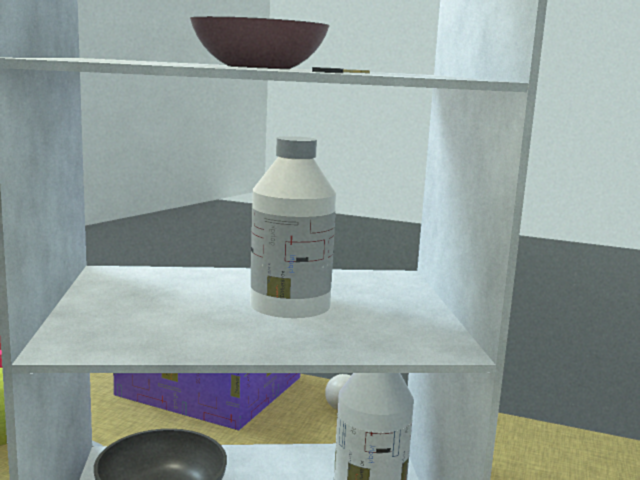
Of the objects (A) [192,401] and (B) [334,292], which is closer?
(B) [334,292]

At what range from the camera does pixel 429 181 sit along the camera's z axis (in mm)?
629

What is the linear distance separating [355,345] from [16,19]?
29.3cm

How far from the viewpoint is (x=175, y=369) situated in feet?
1.434

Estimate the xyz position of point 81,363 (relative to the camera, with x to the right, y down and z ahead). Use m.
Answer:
(-0.145, 0.075, 0.432)

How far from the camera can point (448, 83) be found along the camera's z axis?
412 millimetres

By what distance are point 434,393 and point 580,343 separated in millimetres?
2537

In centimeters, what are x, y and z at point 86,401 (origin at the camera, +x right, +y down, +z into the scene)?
(-21.1, 14.6, 64.2)

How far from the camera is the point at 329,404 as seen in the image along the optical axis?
0.771 meters

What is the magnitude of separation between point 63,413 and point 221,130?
196.51 inches

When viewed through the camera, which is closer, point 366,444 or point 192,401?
point 366,444

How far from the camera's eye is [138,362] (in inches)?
17.23

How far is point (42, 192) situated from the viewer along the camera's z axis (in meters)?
0.484

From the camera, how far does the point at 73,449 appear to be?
59.4 centimetres

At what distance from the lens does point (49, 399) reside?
0.514 metres

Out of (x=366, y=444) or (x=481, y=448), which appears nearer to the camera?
(x=481, y=448)

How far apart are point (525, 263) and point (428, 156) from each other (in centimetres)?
364.6

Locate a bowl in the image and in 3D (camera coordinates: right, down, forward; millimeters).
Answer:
[259,40], at (-39, -129, 459)
